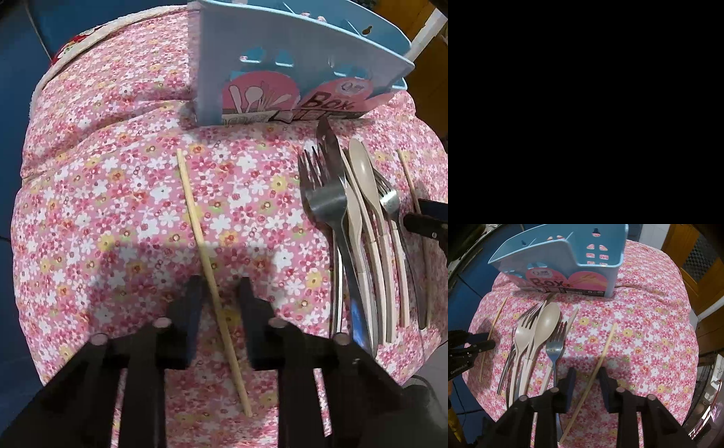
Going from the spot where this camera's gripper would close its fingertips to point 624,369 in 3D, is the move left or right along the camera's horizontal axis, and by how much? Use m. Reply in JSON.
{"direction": "right", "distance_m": 0.046}

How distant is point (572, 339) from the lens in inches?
5.34

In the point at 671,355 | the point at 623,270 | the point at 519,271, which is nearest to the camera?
the point at 519,271

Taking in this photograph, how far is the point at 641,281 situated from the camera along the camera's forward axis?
157 mm

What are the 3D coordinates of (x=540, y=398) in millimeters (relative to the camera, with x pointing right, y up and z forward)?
(-35, -41, 66)

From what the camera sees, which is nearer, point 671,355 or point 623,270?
point 671,355

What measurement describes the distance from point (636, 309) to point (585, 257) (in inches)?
4.59

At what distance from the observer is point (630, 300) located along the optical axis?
160mm

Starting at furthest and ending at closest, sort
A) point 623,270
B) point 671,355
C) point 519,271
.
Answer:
point 623,270, point 671,355, point 519,271

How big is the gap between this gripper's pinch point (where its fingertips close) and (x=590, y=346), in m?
0.034

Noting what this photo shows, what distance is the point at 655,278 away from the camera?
15.7 cm

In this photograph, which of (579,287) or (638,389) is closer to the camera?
(638,389)

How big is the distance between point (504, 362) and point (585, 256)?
217mm

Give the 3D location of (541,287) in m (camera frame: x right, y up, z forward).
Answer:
(-0.075, 0.095, 0.148)

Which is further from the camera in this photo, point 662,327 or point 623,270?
point 623,270

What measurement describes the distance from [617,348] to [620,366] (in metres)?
0.022

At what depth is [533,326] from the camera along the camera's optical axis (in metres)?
0.133

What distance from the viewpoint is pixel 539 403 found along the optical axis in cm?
6.1

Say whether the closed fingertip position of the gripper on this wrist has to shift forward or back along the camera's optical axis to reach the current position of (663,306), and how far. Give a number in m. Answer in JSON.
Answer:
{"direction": "forward", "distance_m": 0.019}

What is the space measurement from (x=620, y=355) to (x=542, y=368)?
0.102 metres

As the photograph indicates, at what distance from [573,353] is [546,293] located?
11.9cm

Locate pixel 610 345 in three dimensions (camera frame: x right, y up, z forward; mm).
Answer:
(30, -2, 130)

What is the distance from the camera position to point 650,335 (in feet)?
0.424

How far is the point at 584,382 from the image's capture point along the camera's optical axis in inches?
4.80

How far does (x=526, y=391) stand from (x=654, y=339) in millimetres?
196

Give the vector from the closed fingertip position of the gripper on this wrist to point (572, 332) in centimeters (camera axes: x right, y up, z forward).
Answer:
(-1.9, 5.1, 0.9)

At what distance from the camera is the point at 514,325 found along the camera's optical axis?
14.9cm
